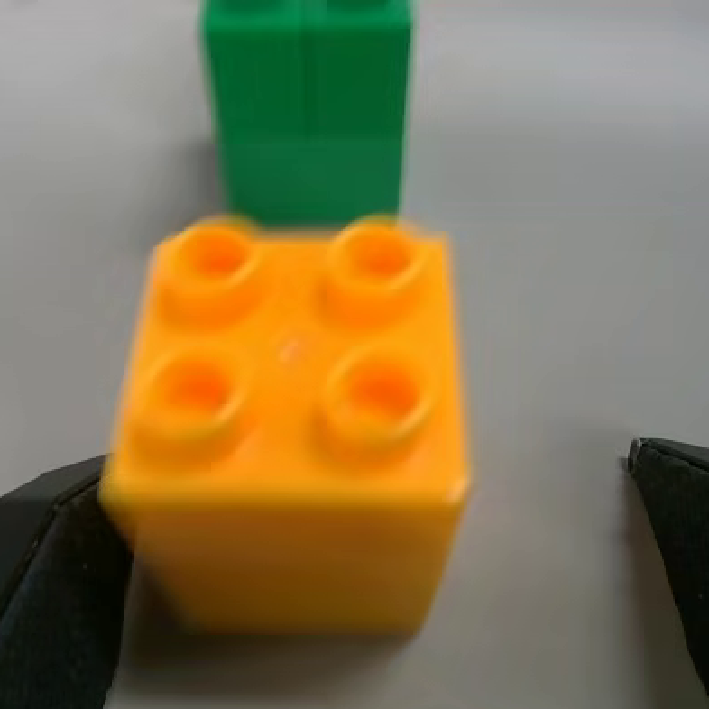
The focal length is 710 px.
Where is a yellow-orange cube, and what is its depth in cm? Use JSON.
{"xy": [287, 477], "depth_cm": 6.5}
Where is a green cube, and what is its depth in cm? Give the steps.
Position in the image: (257, 36)
Edge pixels: (208, 69), (306, 67)
Size in the image = sqrt((306 - 208)^2 + (69 - 67)^2) = 98 px
Actual size ≈ 1.5 cm
Depth = focal length * actual size / size in the image = 710 * 1.5 / 98 = 10.9 cm
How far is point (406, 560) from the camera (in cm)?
7.3
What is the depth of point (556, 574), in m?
0.09
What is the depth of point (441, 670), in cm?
8.7
